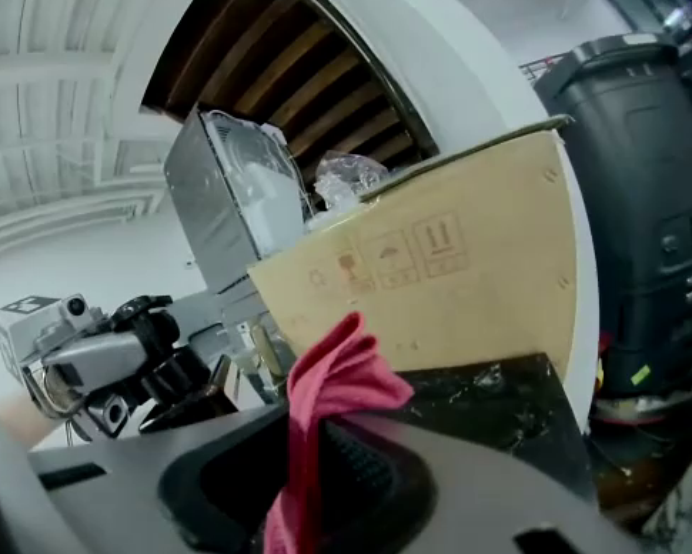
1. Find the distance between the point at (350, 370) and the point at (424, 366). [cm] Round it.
27 centimeters or so.
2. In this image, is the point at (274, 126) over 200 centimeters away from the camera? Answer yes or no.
no
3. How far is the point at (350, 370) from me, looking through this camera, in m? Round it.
About 0.10 meters.
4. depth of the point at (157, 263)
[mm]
About 1853 millimeters from the camera.
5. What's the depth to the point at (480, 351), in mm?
275 millimeters, roughly.
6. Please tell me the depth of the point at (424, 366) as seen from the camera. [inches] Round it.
Looks like 13 inches.
